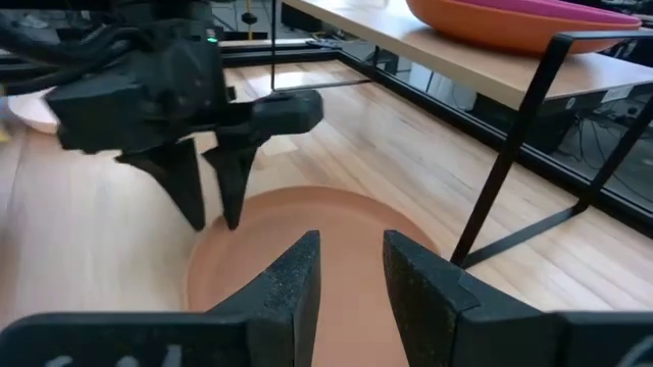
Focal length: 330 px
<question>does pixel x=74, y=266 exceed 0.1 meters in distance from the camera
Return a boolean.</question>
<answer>True</answer>
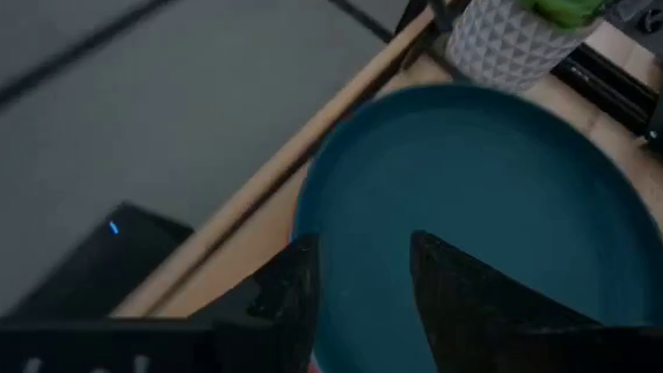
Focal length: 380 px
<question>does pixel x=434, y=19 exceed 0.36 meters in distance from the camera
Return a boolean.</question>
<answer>True</answer>
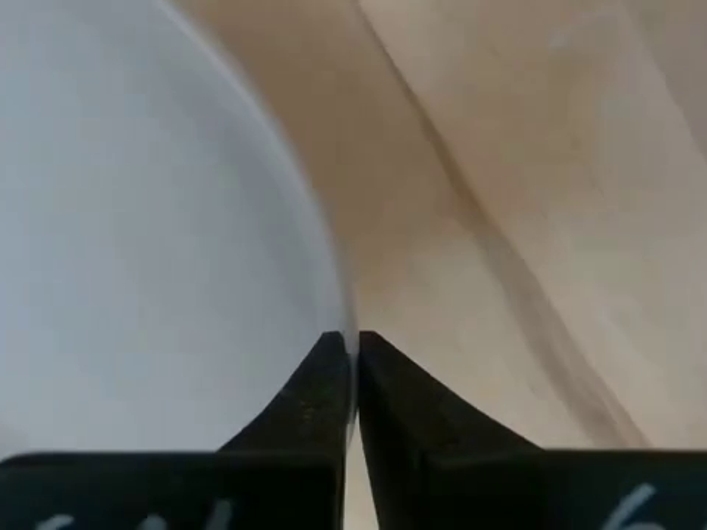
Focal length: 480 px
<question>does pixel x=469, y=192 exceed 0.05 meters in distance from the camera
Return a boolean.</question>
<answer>True</answer>
